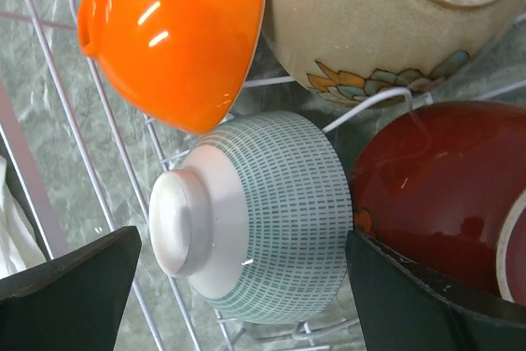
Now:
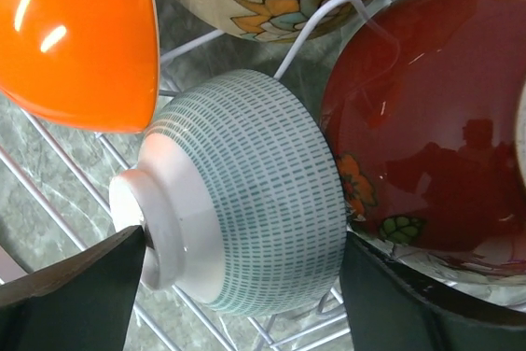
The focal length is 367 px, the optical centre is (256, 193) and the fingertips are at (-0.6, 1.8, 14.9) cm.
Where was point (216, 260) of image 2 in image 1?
[237, 259]
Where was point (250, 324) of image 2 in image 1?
[219, 332]
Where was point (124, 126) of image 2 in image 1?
[186, 125]
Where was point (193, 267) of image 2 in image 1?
[215, 261]
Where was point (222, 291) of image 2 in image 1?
[234, 289]
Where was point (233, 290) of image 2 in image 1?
[244, 290]
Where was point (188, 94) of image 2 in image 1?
[243, 120]
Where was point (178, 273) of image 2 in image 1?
[200, 264]
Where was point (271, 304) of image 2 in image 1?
[271, 311]
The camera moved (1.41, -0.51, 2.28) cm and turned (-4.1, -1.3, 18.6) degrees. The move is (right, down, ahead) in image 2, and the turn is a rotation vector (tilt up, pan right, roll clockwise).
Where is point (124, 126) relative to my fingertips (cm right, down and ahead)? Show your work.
In image 1: (186, 125)
Lens distortion: small
With the camera's turn undone = (186, 125) rotated by (4.1, 1.3, -18.6) degrees = (171, 123)
Parallax in x = 171 - 124 = 47 px
Pixels from centre = 171 - 256 = -85 px
Depth = (focal length * move right - pixels from centre * move ahead) / parallax = (367 * 1.41 - (-85) * 2.28) / 47 = (517.47 - (-193.8)) / 47 = 711.27 / 47 = 15.1 cm
Right of the camera = (x - centre x) * depth / focal length = (124 - 256) * 15.1 / 367 = -5.4 cm
Down from the camera = (y - centre y) * depth / focal length = (126 - 193) * 15.1 / 367 = -2.8 cm
Offset = (right, down, depth) - fingertips = (-5.4, -2.8, 15.1) - (-0.6, 1.8, 14.9) = (-4.8, -4.6, 0.2) cm
Between the fingers? no
